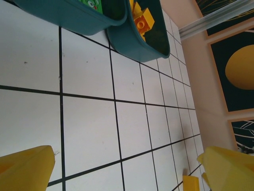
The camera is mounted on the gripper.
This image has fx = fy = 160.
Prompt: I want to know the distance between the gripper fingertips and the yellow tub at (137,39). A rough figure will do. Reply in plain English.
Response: approx 8 inches

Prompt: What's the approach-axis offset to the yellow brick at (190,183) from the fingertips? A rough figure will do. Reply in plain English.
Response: Something like 8 inches.

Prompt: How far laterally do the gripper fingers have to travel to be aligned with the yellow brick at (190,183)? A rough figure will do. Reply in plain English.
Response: Best guess: 6 inches right.

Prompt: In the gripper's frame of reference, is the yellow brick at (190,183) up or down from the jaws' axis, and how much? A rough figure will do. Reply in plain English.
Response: 12 inches down in the wrist view.

